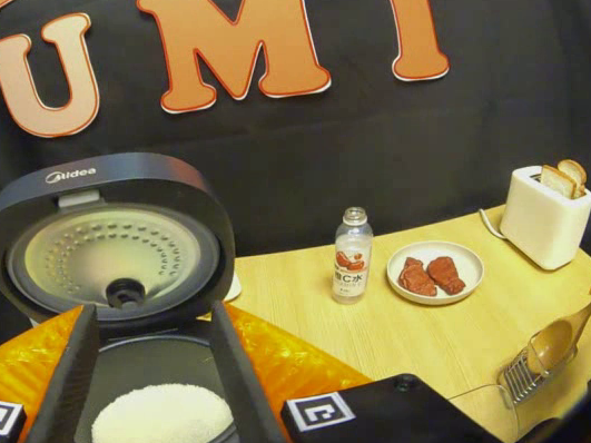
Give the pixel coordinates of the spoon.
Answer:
[550, 342]

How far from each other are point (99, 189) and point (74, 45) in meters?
0.613

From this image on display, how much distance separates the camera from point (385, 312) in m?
0.620

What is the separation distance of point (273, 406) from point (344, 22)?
728mm

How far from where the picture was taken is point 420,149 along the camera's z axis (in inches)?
30.23

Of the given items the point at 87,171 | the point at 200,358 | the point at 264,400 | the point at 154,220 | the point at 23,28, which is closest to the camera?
the point at 264,400

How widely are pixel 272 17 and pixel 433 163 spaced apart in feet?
1.648

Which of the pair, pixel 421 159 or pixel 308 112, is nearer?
pixel 308 112

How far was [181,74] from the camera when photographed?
24.37 inches

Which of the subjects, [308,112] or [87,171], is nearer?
[87,171]

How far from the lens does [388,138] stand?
0.744 meters

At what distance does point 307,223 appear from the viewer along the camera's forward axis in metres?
0.829

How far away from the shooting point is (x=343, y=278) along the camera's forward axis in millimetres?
624

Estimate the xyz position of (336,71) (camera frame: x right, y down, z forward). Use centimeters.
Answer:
(10.5, -32.6, 66.3)

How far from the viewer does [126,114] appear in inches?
25.56

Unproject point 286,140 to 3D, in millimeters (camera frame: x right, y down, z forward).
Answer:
(-14, -186, 725)

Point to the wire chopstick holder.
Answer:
(516,384)

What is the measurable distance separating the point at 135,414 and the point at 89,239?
0.926 ft

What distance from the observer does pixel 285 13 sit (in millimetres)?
588
